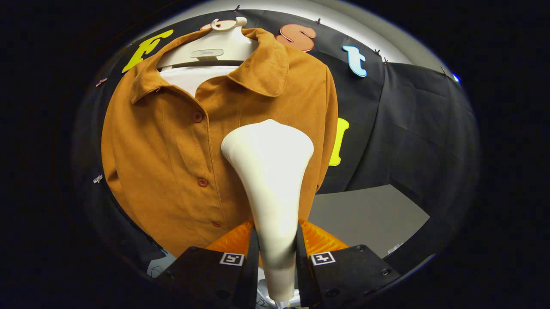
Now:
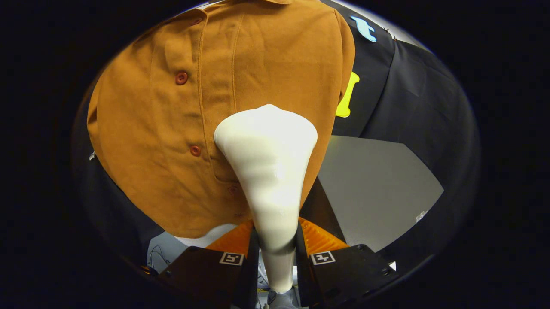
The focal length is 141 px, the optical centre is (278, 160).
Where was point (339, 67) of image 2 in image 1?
[317, 167]
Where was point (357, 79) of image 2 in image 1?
[347, 125]
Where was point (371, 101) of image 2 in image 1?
[360, 146]
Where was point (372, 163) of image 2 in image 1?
[351, 218]
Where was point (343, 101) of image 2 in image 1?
[333, 151]
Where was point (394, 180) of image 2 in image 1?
[371, 228]
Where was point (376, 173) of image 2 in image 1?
[353, 226]
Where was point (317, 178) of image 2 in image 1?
hidden
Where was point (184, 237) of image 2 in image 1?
hidden
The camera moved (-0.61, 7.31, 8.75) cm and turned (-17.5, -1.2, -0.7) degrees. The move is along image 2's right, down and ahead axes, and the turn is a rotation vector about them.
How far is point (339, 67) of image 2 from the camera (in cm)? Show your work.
Same point in image 1: (317, 167)
Lens distortion: too large to triangulate
Depth ~ 11.6 cm
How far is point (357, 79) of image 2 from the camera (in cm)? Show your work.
Same point in image 1: (347, 125)
Lens distortion: too large to triangulate
Depth ~ 55.0 cm
